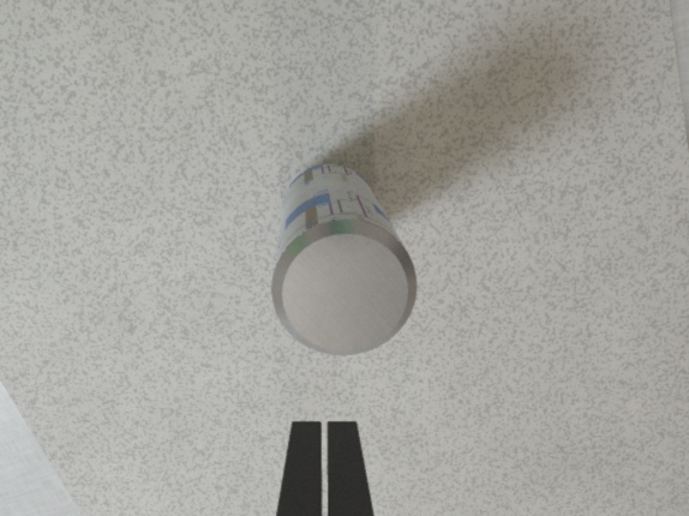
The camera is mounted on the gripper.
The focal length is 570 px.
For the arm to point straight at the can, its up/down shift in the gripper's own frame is 0.007 m up.
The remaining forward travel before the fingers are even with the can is 0.099 m.
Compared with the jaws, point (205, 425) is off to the left.
